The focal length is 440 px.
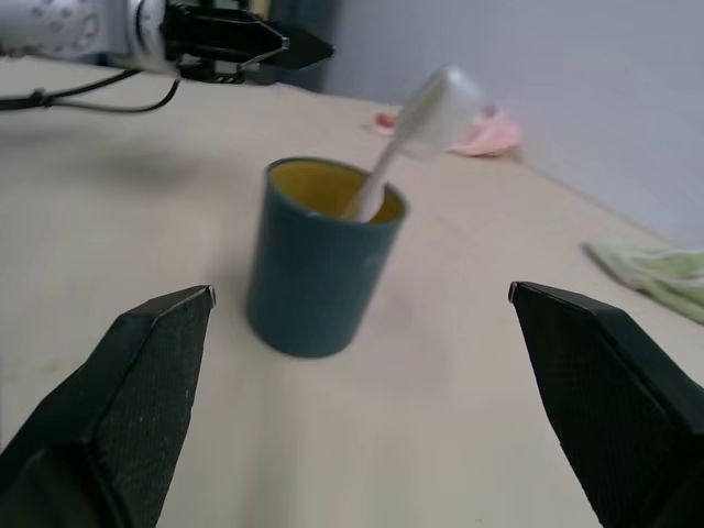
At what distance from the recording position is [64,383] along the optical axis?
0.199ft

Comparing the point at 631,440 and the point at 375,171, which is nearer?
the point at 631,440

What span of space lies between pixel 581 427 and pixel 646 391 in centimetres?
1.7

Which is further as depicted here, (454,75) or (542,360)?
(454,75)

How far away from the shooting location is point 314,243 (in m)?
0.212

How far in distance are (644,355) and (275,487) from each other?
17.1 cm

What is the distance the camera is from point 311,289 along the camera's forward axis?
228 millimetres

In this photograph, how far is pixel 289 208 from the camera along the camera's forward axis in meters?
0.209

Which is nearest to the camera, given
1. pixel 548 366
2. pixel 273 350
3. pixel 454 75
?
pixel 548 366

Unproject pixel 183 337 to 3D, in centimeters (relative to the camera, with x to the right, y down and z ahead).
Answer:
(-3.1, 1.4, 8.4)

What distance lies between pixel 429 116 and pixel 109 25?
0.246 metres

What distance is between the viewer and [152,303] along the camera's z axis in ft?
0.272

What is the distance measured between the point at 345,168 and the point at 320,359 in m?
0.117

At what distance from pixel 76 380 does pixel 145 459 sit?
0.053ft

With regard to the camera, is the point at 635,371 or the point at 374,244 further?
the point at 374,244

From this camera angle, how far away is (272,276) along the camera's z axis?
234mm

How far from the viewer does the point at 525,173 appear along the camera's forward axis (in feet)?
2.607

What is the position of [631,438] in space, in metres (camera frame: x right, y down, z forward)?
(0.042, 0.026, 0.062)

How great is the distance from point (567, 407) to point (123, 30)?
0.351m

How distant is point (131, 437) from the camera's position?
0.062 meters

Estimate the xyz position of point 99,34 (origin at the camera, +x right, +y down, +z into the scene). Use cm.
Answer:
(-17.2, -16.0, 29.9)

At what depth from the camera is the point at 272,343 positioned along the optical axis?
25.9 centimetres

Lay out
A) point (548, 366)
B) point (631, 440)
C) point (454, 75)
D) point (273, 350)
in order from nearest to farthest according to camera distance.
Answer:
point (631, 440), point (548, 366), point (454, 75), point (273, 350)
